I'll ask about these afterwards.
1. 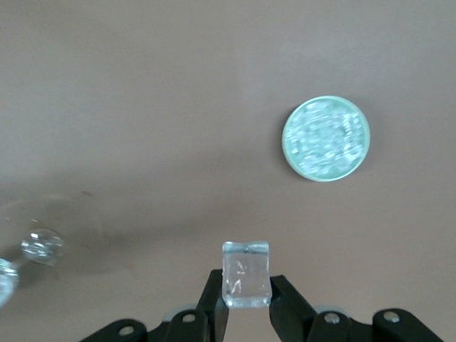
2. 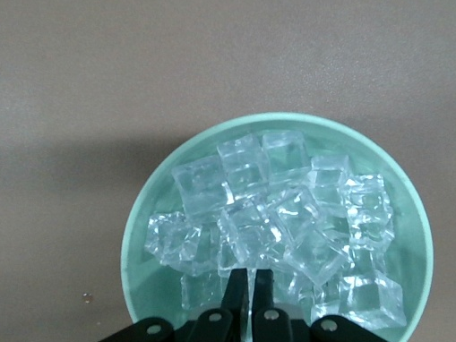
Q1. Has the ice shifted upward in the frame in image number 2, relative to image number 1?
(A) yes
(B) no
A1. (A)

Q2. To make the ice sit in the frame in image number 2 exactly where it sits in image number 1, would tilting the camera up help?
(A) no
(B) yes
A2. (B)

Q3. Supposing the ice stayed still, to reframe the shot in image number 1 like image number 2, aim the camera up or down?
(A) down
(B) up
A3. (A)

